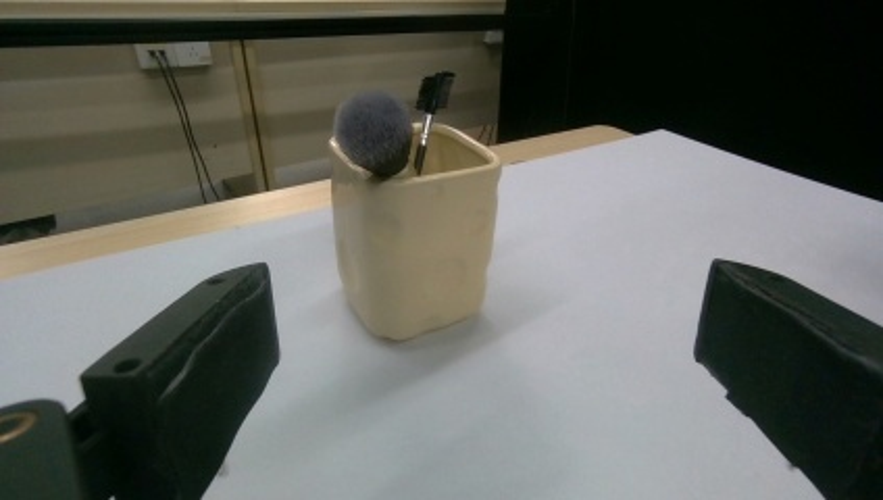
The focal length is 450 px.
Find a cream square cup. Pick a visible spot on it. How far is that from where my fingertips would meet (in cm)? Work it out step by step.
Where the fingertips would meet: pixel (480, 280), depth ≈ 11.4 cm
Cream square cup: pixel (415, 223), depth ≈ 22.8 cm
Ahead = object depth - fingertip depth = 22.8 - 11.4 = 11.4 cm
Right of the fingertips ≈ -2.3 cm
Down from the fingertips ≈ -2.1 cm
Straight-line distance = √(ahead² + right² + down²) = √(11.4² + (-2.3)² + (-2.1)²) = 11.8 cm
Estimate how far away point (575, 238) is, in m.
0.39
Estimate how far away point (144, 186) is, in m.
1.27
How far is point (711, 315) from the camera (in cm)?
8.8
